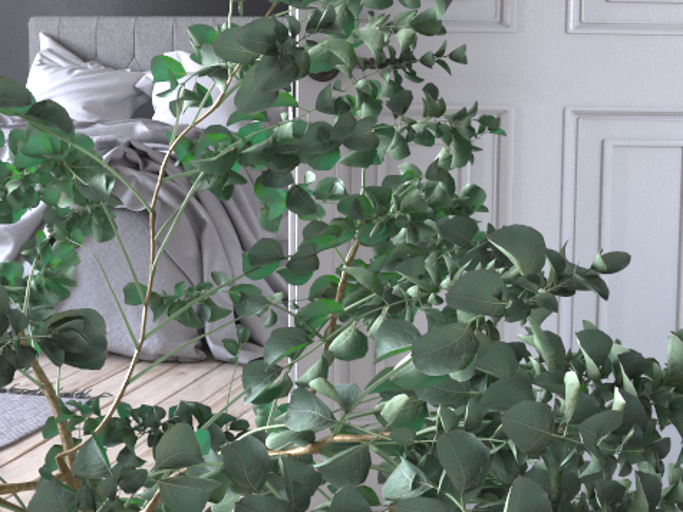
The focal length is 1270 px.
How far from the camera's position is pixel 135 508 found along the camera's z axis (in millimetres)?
1108

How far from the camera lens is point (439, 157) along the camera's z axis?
3.89 feet

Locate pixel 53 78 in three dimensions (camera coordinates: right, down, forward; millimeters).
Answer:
(-1527, -949, 6842)

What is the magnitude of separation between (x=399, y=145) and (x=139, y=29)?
21.2 feet

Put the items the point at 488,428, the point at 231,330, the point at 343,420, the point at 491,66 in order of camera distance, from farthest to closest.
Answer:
the point at 231,330, the point at 491,66, the point at 343,420, the point at 488,428

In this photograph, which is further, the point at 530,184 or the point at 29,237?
the point at 29,237

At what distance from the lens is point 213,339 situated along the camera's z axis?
14.3ft

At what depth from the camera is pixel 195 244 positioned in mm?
4576

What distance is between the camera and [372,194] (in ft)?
3.48

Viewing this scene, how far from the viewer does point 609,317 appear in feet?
9.17

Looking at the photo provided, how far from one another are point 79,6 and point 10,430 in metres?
4.45

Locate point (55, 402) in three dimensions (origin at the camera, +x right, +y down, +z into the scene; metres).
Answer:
(-0.23, 0.12, 1.03)

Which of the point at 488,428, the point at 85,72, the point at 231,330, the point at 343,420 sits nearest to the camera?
the point at 488,428

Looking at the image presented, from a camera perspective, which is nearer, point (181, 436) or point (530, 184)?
point (181, 436)

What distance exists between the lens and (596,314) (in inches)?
110

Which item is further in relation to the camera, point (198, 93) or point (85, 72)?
point (85, 72)

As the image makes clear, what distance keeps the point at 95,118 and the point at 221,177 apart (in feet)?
18.9

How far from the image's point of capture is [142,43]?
283 inches

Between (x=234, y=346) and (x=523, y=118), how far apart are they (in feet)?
5.54

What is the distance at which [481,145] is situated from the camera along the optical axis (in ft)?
8.98

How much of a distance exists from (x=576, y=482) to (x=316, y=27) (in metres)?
0.32

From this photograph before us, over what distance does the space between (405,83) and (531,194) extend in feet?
1.19

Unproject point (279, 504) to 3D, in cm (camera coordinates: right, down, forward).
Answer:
(-3, 12, 64)
